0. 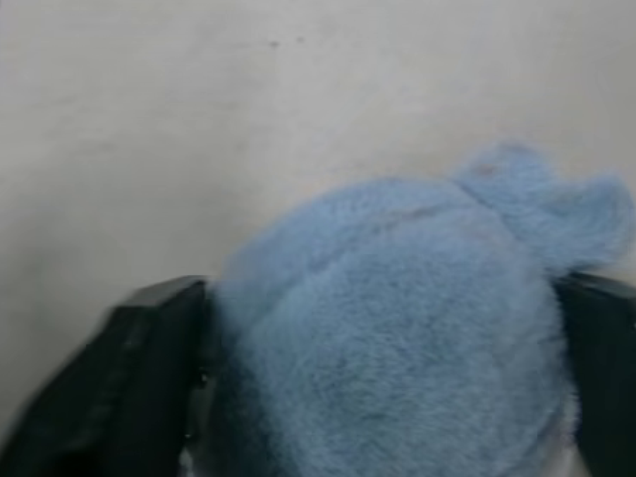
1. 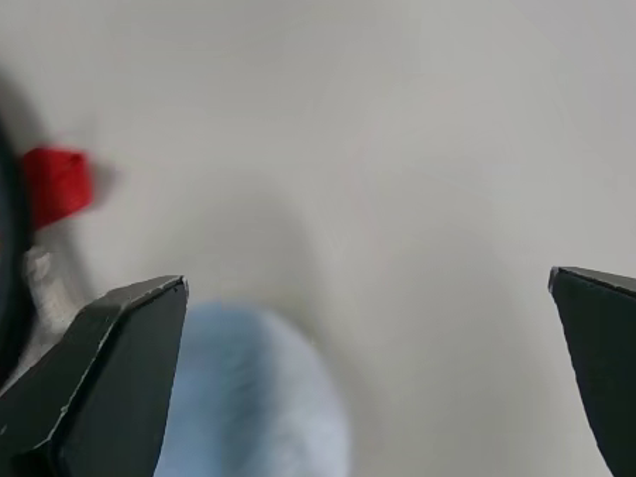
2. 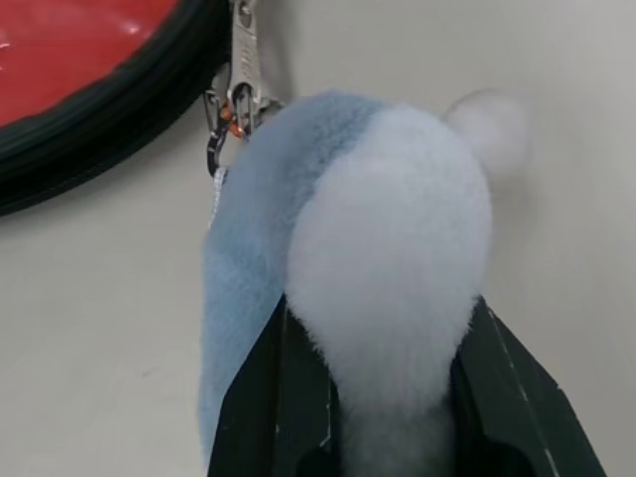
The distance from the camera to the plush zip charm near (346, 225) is 67 millimetres.
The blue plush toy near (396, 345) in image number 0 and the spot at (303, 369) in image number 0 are 14 millimetres apart.
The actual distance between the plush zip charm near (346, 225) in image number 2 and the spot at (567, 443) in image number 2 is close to 34 millimetres.
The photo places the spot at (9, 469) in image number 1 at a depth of 56 millimetres.
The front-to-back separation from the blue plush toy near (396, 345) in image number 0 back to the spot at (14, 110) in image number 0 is 60 millimetres.
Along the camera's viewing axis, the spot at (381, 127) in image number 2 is 73 millimetres out.
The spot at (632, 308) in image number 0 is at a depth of 77 millimetres.
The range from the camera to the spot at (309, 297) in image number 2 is 68 millimetres.
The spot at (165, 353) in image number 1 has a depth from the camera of 93 millimetres.
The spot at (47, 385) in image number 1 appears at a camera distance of 65 millimetres.
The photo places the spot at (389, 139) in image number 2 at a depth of 71 millimetres.
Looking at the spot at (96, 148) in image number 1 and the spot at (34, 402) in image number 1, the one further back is the spot at (96, 148) in image number 1.
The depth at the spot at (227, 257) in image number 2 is 96 millimetres.
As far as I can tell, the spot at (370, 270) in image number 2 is 66 millimetres from the camera.
